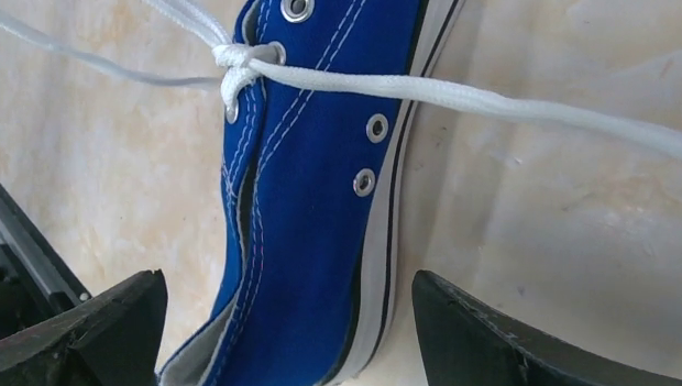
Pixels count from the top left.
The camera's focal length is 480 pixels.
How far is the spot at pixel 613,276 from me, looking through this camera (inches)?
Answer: 5.4 in
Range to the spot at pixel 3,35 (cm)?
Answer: 52.5 cm
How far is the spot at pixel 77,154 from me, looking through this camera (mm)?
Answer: 382 mm
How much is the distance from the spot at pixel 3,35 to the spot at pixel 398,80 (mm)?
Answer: 585 mm
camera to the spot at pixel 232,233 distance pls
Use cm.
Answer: 15.8 cm
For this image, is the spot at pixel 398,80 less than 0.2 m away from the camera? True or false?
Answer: True
